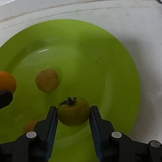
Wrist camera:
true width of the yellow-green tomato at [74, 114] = 1.1 inches.
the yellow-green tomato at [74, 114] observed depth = 4.1 inches.
